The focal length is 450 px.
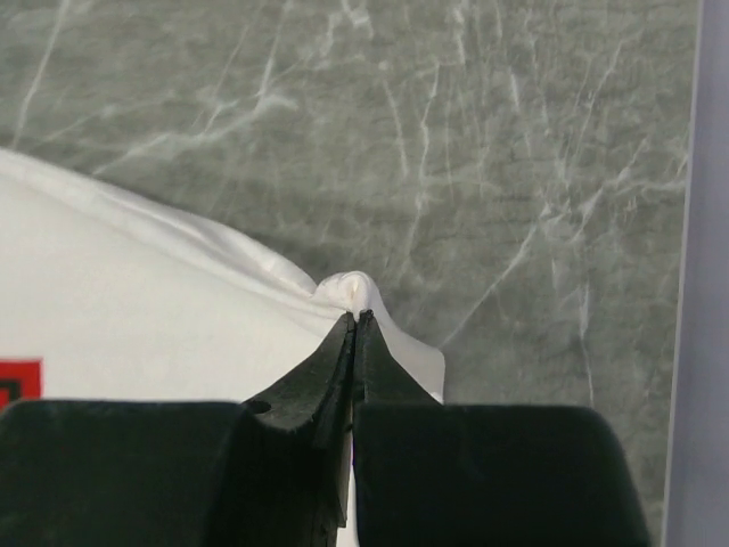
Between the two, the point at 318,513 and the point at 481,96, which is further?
the point at 481,96

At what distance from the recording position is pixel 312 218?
25.2cm

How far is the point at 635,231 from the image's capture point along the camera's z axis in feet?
0.869

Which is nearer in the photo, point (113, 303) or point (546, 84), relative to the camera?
point (113, 303)

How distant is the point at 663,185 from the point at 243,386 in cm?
27.2

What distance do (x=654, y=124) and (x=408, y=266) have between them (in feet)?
0.566

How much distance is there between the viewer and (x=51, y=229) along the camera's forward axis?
24.1cm

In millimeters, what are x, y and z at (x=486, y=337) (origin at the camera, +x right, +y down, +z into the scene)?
(65, 38, 258)

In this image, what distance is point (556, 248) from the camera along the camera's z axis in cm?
26.1

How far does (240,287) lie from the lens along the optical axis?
245 millimetres

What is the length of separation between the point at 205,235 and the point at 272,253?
3.8 centimetres

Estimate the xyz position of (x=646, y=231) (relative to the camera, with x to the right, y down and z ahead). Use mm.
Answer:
(163, -23, 265)

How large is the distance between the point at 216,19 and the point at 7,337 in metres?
0.209

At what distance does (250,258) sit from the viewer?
0.806 ft

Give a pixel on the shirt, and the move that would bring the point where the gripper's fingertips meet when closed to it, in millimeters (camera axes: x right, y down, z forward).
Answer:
[138, 296], offset (-123, -4, 93)

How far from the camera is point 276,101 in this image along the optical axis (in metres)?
0.252

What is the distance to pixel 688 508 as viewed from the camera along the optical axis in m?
0.261

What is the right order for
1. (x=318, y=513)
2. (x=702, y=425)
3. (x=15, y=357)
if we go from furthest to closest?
(x=702, y=425) → (x=15, y=357) → (x=318, y=513)
